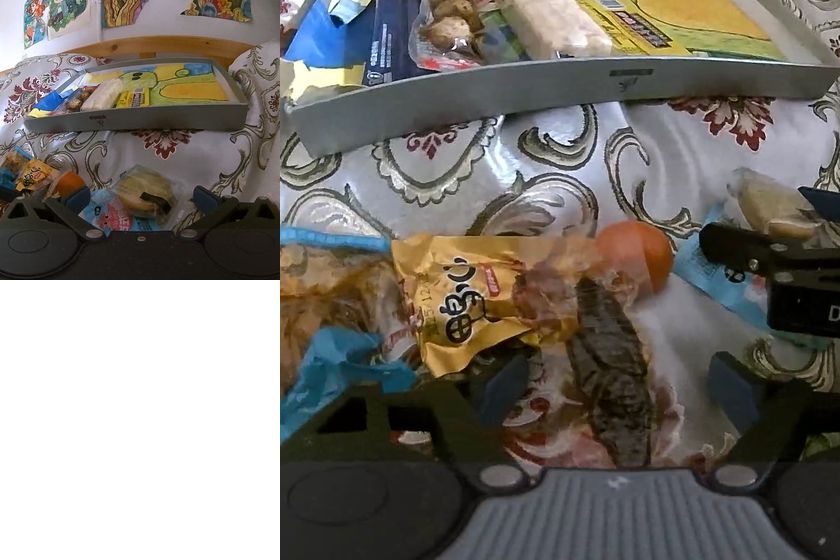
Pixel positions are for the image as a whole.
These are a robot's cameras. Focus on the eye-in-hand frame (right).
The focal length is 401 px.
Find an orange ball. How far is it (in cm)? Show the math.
Location: (637, 249)
Opposite edges: (606, 227), (667, 280)
Size in pixels = √((667 - 606)² + (280 - 227)²) = 81 px
Actual size ≈ 3.6 cm
Distance = focal length · actual size / size in pixels = 401 · 3.6 / 81 = 17.8 cm
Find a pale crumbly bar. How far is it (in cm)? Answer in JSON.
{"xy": [551, 15], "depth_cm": 18.4}
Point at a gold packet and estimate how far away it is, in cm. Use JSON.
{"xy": [464, 298], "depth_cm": 14.8}
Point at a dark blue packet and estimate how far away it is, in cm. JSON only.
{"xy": [391, 39], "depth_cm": 17.0}
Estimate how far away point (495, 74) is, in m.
0.155
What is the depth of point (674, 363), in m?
0.163
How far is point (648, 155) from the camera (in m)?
0.209
